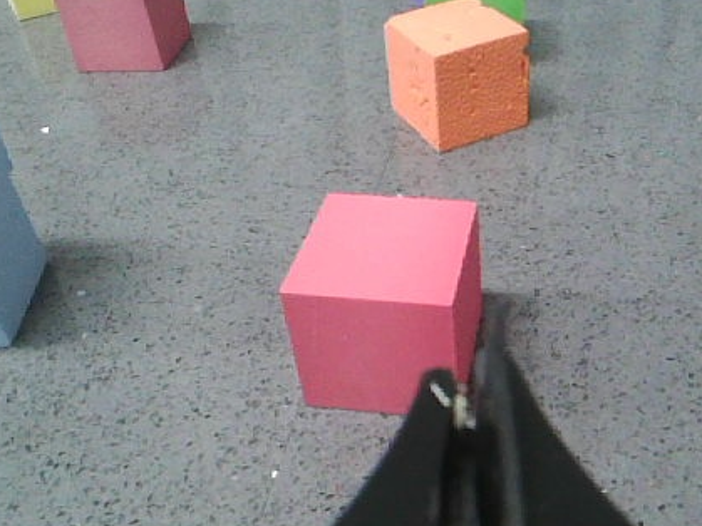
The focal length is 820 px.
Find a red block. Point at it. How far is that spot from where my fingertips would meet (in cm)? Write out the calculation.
Where the fingertips would meet: pixel (478, 430), depth ~ 11.7 cm
Red block: pixel (382, 285), depth ~ 28.7 cm
Ahead = object depth - fingertip depth = 28.7 - 11.7 = 17.0 cm
Right of the fingertips ~ -2.9 cm
Down from the fingertips ~ -0.3 cm
Distance = sqrt(ahead**2 + right**2 + down**2) = sqrt(17.0**2 + (-2.9)**2 + (-0.3)**2) = 17.2 cm
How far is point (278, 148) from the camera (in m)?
0.476
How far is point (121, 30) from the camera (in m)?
0.544
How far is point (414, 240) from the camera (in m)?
0.306
